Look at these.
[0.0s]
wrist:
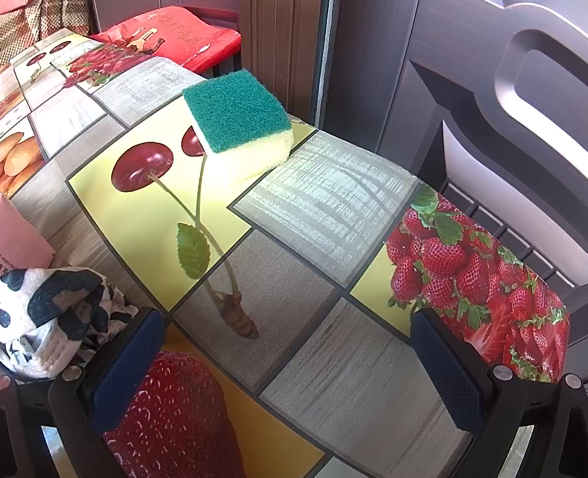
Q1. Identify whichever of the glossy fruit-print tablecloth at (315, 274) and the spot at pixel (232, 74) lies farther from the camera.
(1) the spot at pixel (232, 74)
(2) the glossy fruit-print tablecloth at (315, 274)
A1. 1

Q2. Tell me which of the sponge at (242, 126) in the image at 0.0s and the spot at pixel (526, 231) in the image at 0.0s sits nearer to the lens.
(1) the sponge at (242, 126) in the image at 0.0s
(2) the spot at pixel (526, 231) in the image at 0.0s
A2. 1

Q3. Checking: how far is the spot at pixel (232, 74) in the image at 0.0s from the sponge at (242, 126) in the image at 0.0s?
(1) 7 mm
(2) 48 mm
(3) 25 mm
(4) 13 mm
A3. 2

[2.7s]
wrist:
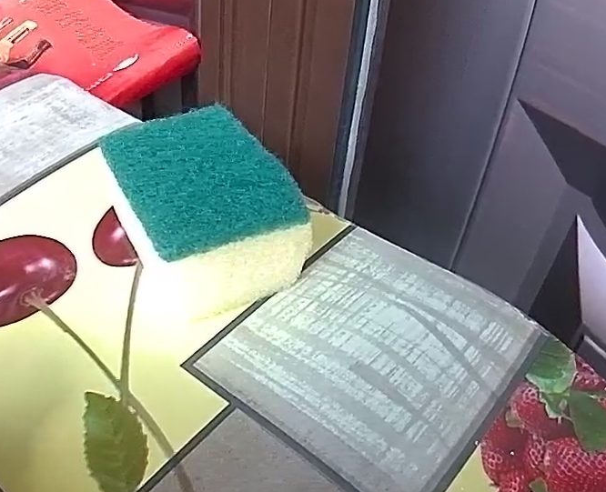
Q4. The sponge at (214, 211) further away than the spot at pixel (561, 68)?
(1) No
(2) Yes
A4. 1

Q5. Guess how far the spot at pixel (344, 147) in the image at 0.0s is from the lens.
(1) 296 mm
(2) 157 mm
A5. 2

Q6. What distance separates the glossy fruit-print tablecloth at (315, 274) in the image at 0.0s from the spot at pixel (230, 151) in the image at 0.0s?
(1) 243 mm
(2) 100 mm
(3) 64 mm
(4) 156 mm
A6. 3

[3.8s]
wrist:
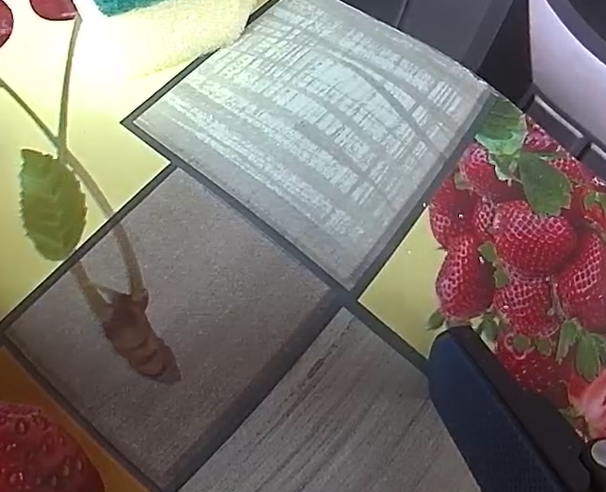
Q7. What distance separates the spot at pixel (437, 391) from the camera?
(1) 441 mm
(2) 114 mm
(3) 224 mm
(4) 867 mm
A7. 2

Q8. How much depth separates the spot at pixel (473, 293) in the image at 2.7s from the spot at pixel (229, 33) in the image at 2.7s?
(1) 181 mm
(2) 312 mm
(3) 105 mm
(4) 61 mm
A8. 1

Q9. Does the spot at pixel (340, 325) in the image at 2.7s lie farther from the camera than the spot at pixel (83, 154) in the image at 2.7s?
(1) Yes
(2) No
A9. 2

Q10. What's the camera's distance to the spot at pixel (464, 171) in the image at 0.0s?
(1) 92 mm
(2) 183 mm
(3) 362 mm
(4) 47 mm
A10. 3

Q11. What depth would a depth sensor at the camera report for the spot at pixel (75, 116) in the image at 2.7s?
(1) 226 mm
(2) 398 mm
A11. 1

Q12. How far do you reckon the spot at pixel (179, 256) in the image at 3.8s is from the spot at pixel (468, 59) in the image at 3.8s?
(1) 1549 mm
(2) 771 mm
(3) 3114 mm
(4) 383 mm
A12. 4

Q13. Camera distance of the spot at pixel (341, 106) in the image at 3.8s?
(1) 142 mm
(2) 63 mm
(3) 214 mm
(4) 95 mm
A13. 1

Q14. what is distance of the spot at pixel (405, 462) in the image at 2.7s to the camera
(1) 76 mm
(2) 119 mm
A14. 2

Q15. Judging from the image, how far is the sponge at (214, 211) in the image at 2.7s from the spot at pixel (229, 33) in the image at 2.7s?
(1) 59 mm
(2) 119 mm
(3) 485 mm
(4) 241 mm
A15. 4

